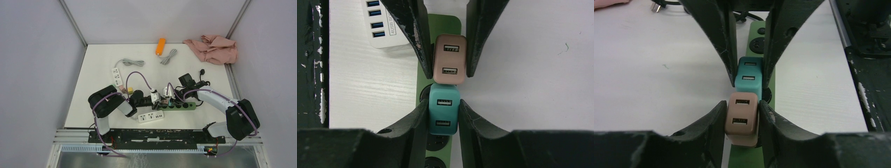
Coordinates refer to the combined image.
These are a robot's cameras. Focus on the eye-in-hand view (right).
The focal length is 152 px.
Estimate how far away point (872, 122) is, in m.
0.189
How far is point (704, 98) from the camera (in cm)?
22.5
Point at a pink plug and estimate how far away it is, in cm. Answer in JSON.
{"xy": [742, 123], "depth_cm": 12.2}
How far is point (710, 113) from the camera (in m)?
0.106
